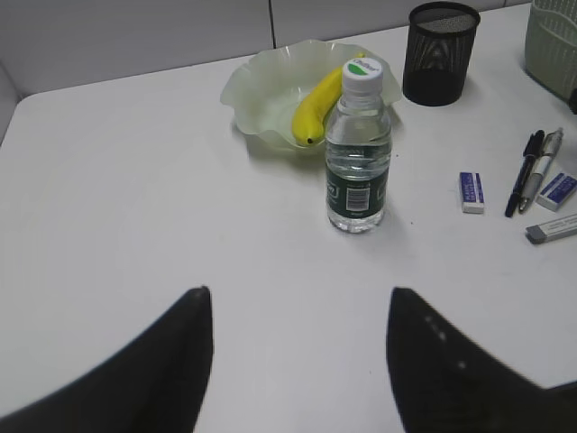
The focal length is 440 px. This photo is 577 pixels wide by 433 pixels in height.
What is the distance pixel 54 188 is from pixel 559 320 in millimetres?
537

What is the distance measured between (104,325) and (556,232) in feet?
1.375

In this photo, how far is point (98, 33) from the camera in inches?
25.19

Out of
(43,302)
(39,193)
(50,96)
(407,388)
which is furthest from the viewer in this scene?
(50,96)

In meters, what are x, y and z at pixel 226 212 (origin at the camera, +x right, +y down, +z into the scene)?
(-0.067, 0.014, 0.478)

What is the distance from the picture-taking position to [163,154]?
1.825 feet

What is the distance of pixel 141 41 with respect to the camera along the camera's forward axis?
659 millimetres

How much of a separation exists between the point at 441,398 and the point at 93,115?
646 millimetres

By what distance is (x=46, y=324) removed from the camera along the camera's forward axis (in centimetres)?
40.4

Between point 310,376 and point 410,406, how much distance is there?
0.874ft

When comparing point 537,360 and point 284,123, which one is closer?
point 537,360

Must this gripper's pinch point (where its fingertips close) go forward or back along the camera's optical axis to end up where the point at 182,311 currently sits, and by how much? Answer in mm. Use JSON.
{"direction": "back", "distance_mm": 20}

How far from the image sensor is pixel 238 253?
438mm

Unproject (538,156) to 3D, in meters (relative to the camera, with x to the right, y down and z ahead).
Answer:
(0.273, -0.046, 0.490)

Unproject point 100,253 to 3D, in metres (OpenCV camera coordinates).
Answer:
(-0.192, 0.056, 0.454)

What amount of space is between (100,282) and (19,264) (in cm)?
9.7

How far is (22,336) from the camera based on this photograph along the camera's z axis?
0.397 meters

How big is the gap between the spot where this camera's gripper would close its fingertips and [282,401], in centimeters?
25.0

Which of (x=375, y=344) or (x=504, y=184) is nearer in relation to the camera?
(x=375, y=344)

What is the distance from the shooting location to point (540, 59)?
56.9cm

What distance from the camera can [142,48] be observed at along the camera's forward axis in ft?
2.189

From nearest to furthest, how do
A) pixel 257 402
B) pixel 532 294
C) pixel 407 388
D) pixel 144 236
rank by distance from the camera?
pixel 407 388 < pixel 257 402 < pixel 532 294 < pixel 144 236

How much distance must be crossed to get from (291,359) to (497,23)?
0.626 m

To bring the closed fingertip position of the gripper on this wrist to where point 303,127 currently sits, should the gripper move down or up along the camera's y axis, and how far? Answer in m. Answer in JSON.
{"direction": "up", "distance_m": 0.108}

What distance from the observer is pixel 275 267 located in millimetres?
423

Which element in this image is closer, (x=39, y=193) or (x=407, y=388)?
(x=407, y=388)

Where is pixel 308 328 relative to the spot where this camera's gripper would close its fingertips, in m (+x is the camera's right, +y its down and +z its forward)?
(0.014, 0.078, 0.256)
